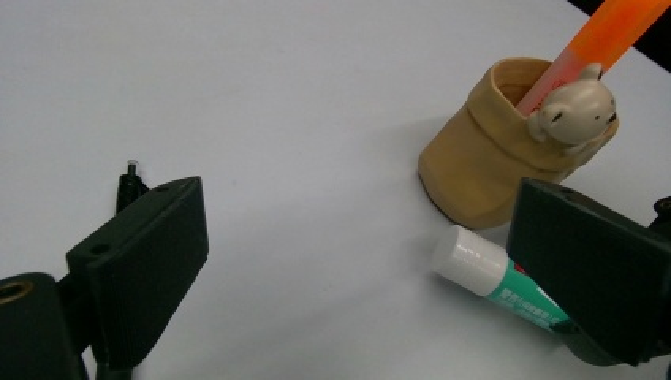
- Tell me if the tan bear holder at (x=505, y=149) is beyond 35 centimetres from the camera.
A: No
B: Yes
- A
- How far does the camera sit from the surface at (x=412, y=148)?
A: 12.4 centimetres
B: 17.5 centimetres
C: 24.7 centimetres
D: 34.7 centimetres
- C
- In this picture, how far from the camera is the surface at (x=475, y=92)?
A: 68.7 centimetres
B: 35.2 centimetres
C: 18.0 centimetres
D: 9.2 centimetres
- C
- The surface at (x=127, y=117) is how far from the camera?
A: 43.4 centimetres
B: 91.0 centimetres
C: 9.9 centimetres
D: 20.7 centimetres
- D
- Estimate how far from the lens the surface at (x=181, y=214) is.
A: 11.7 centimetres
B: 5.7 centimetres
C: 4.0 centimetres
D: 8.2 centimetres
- D
